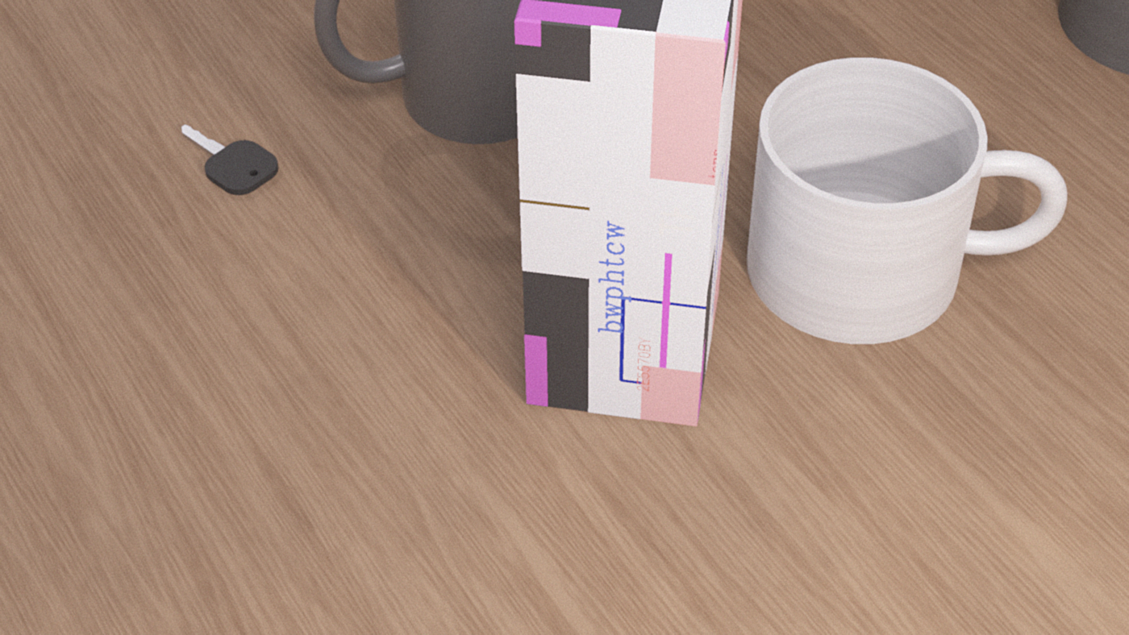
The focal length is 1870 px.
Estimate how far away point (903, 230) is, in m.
0.712
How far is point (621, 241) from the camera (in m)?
0.661
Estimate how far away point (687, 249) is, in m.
0.658
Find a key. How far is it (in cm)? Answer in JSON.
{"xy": [235, 163], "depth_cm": 82.7}
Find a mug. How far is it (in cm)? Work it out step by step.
Location: (876, 158)
Edge pixels: (783, 320), (965, 95)
Apparent span = sqrt((965 - 783)^2 + (320 - 95)^2) = 289 px
True span: about 11.5 cm
Depth = focal length * true span / apparent span = 1870 * 11.5 / 289 = 74.4 cm
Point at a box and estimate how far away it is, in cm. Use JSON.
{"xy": [622, 198], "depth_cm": 64.6}
